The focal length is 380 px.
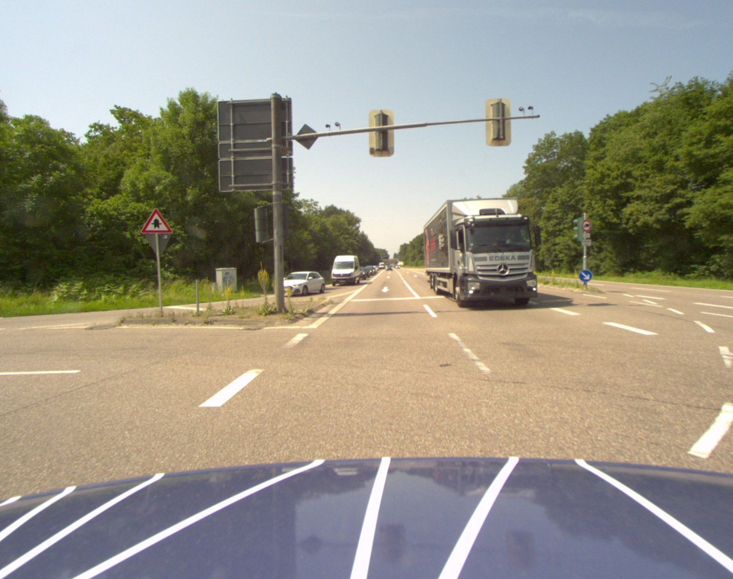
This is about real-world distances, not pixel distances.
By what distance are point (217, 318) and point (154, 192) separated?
1853 centimetres

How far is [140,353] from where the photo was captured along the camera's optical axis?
7.90 meters

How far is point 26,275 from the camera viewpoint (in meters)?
20.5

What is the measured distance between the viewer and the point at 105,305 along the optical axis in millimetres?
17288

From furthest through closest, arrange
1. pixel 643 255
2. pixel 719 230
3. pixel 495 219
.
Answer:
pixel 643 255 > pixel 719 230 > pixel 495 219

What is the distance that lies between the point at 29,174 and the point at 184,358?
1837cm

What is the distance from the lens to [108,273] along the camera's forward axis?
2090 cm

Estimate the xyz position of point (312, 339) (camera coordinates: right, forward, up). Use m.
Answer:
(-1.20, 8.81, -1.14)

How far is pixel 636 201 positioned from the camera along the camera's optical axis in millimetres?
32229

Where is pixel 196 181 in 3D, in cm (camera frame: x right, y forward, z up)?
(-1309, 2985, 849)

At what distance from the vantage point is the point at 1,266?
746 inches

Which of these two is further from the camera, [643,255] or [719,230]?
[643,255]

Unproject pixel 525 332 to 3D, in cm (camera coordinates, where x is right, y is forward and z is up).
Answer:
(363, 839, -97)

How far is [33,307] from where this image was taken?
1571 centimetres

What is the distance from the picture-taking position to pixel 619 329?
8.25 meters

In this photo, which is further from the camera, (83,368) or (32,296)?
(32,296)

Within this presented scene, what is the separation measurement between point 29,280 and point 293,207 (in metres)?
26.5

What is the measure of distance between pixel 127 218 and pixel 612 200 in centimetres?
4040

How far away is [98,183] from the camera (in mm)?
26525

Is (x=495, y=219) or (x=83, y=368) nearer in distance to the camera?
(x=83, y=368)

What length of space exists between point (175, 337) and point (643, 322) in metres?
11.6

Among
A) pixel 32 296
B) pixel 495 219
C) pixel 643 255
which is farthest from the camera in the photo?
pixel 643 255

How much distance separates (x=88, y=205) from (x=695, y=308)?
2823 cm
